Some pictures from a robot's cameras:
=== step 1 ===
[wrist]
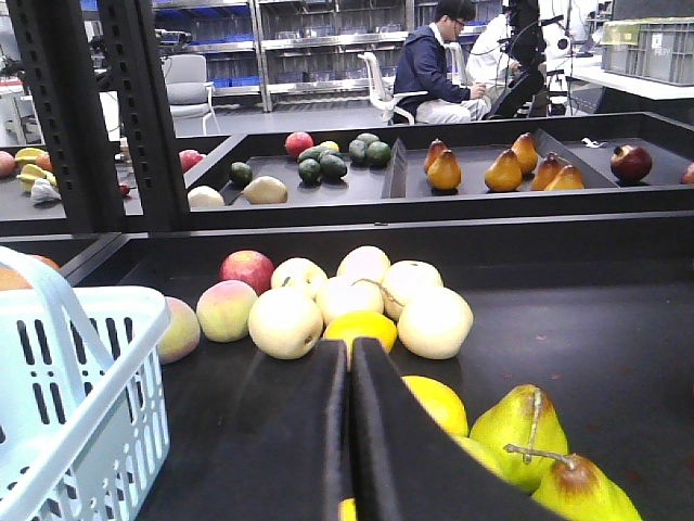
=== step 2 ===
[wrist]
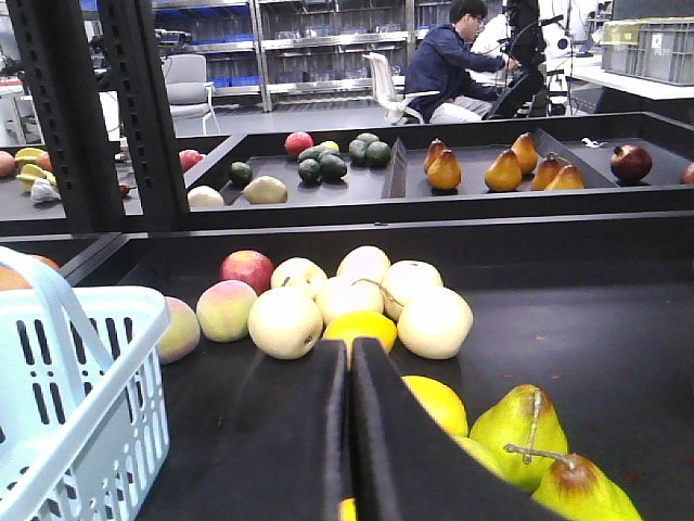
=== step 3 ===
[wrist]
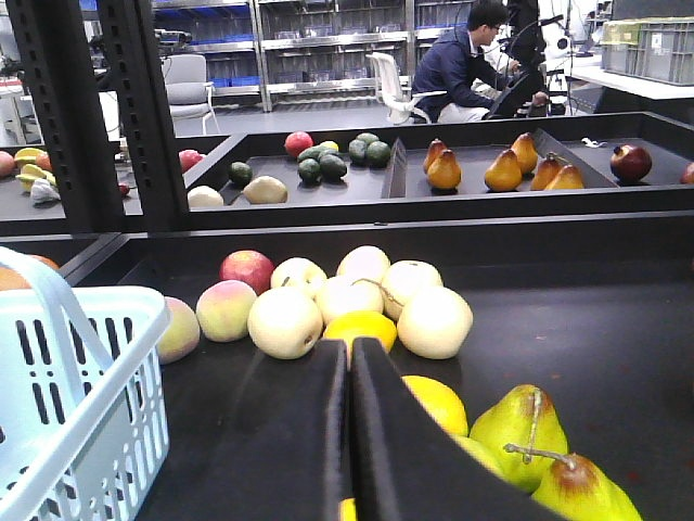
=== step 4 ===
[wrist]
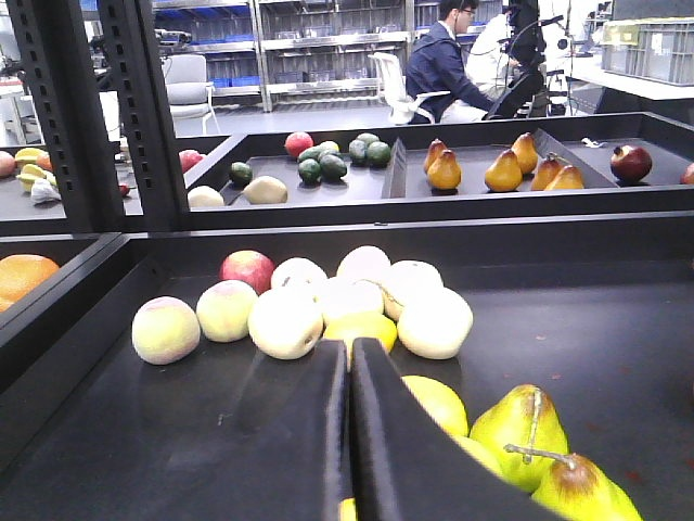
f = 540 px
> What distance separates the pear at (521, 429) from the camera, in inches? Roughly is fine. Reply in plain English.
16 inches or so.
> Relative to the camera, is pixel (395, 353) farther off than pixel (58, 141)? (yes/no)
no
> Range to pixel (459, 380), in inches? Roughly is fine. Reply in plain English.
It's roughly 22 inches from the lens.
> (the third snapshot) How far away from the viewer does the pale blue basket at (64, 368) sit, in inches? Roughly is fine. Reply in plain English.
13 inches or so.
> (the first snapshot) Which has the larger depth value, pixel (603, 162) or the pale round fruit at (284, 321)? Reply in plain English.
It would be pixel (603, 162).
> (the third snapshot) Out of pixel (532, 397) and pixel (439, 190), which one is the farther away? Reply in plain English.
My answer is pixel (439, 190).
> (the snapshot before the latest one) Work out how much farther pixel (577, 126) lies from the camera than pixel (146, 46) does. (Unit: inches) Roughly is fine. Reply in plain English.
Around 28 inches, I think.
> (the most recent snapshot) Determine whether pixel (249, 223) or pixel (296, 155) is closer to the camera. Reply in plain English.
Pixel (249, 223).
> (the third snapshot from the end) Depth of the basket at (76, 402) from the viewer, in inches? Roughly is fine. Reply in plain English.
Somewhere near 13 inches.
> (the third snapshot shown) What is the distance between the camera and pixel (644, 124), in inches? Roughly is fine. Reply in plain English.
Close to 58 inches.
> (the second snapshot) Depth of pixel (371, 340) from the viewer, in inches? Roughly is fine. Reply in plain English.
Pixel (371, 340) sits about 4 inches away.
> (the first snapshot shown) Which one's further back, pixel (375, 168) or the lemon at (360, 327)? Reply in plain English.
Pixel (375, 168) is the more distant one.
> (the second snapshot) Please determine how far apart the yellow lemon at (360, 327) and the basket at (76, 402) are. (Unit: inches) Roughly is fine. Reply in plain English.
It comes to 12 inches.
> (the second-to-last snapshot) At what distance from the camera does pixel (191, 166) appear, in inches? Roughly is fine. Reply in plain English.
Its depth is about 54 inches.
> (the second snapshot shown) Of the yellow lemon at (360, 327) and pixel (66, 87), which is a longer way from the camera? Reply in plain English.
Pixel (66, 87), by depth.
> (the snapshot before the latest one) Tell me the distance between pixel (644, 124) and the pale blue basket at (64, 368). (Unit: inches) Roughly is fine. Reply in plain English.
62 inches
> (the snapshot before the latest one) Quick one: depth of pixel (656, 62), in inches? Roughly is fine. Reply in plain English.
Roughly 82 inches.
